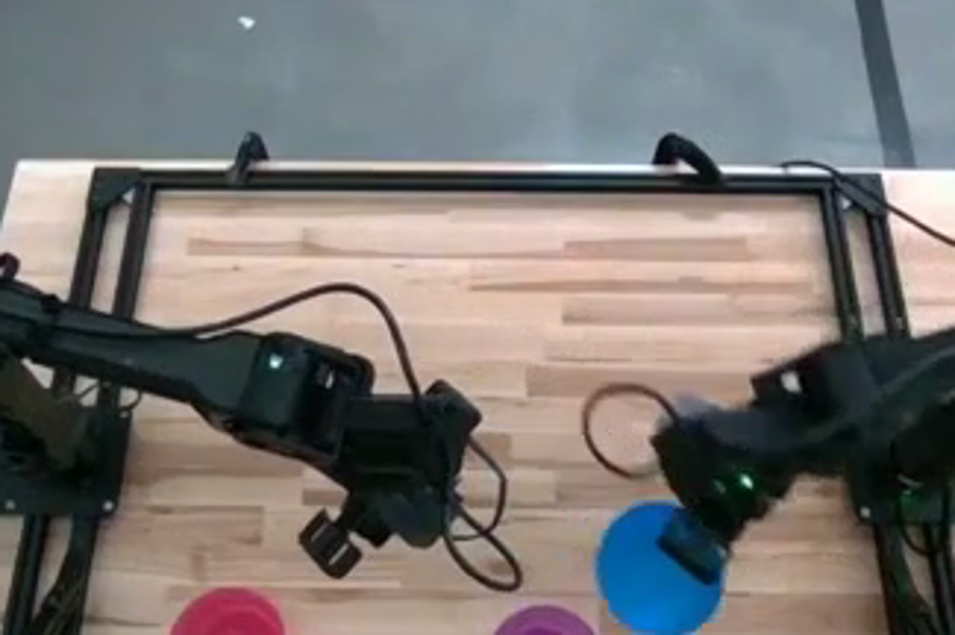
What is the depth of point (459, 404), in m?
0.772
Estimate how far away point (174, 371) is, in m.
0.628
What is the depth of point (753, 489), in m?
0.742
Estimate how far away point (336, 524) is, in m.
0.765
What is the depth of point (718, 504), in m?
0.773
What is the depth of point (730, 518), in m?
0.776
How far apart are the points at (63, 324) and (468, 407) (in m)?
0.314
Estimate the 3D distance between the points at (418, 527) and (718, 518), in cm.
24.7
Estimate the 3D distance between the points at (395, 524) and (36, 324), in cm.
29.3
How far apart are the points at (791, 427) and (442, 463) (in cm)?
24.8
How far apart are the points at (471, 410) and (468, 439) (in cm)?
2.6
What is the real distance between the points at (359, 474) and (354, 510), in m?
0.068
